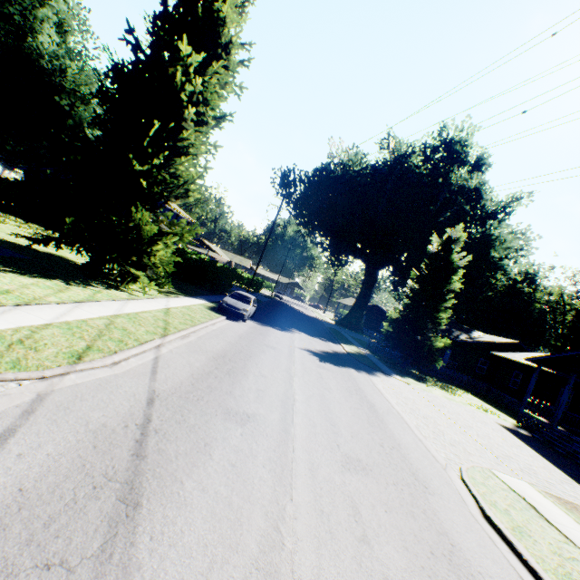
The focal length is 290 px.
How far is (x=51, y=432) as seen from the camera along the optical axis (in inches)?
156

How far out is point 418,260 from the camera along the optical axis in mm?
45500

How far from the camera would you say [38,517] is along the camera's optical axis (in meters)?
2.87

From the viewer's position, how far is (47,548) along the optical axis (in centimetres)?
264

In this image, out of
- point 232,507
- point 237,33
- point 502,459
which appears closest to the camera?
point 232,507

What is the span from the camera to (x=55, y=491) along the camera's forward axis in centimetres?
318

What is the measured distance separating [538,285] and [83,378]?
234 feet

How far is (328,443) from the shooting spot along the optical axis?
6727 mm

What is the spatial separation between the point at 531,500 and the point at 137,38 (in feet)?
75.1

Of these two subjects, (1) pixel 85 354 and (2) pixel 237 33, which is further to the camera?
(2) pixel 237 33

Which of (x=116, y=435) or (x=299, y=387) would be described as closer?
(x=116, y=435)

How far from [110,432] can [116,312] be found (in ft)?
22.1

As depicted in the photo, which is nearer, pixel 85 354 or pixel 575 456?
pixel 85 354

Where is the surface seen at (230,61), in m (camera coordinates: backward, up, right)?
(-15.48, 12.22, -3.17)

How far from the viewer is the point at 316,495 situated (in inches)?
188

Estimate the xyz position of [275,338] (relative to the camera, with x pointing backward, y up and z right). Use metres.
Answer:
(-17.14, -2.87, -0.83)

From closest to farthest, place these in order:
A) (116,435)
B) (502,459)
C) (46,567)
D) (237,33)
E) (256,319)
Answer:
(46,567) → (116,435) → (502,459) → (237,33) → (256,319)

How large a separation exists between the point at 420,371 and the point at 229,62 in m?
26.3

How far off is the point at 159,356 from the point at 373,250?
46.7 m

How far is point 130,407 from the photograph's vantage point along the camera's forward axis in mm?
5180

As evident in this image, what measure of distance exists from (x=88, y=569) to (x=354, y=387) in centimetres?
1132

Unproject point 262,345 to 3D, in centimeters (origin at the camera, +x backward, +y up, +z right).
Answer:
(-1396, -268, -133)

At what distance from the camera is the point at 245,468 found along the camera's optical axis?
4.77 m
